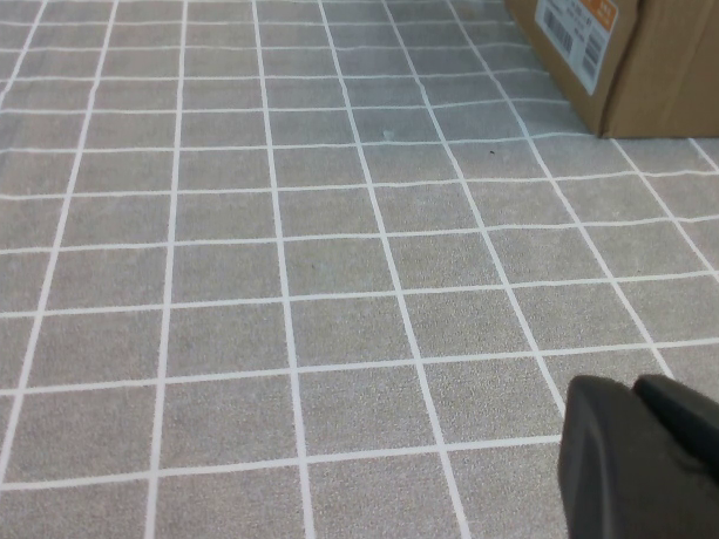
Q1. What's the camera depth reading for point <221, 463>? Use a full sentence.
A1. From the viewpoint of this photo, point <221, 463> is 23.7 cm away.

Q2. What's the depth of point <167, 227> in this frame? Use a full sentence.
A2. The camera depth at point <167, 227> is 32.8 cm.

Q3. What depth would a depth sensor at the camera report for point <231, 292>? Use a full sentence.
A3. Point <231, 292> is at a depth of 29.9 cm.

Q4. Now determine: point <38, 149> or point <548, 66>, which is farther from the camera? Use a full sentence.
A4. Comparing point <38, 149> with point <548, 66>, the object at greater depth is point <548, 66>.

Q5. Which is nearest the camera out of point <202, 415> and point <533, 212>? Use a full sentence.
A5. Comparing point <202, 415> with point <533, 212>, the nearer to the camera is point <202, 415>.

